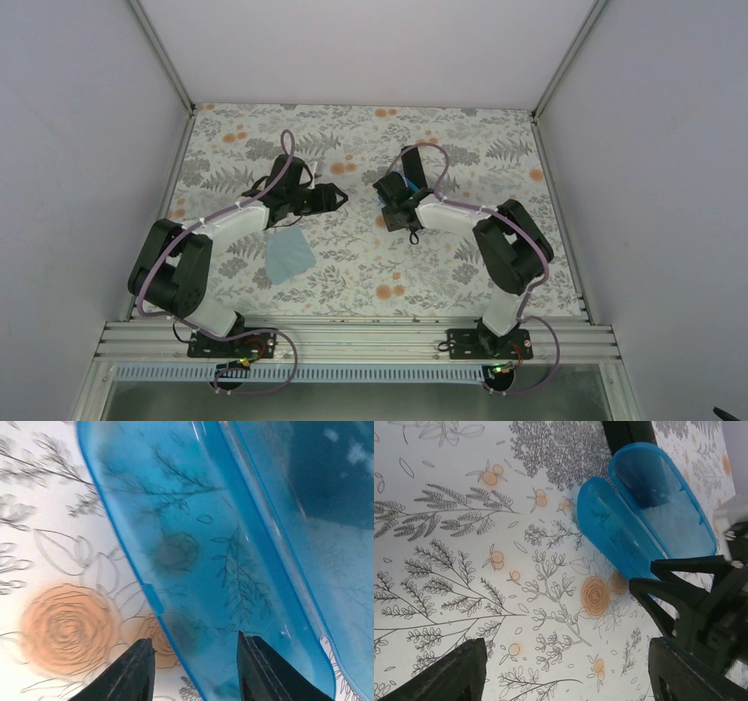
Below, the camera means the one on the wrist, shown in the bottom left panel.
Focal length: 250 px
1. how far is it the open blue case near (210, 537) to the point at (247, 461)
About 4.2 centimetres
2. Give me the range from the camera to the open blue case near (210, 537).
About 11.7 centimetres
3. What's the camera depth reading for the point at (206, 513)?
About 11.7 centimetres
